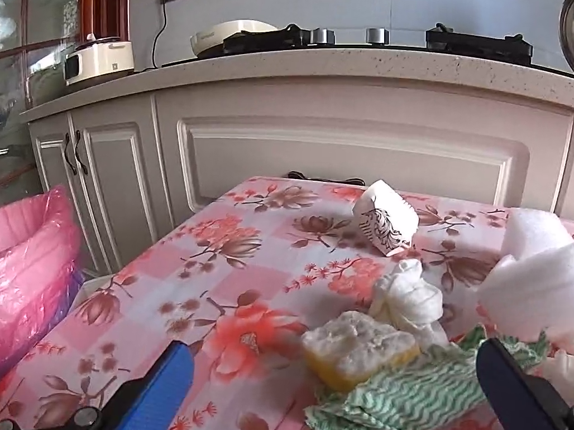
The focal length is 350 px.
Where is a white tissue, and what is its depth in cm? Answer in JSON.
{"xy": [406, 302], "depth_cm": 21.3}
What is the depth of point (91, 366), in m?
0.204
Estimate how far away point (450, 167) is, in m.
0.472
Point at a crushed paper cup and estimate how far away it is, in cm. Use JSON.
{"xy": [384, 216], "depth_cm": 33.0}
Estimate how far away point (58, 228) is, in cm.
25.3
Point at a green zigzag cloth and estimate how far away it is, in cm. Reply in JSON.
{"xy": [409, 400], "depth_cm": 15.9}
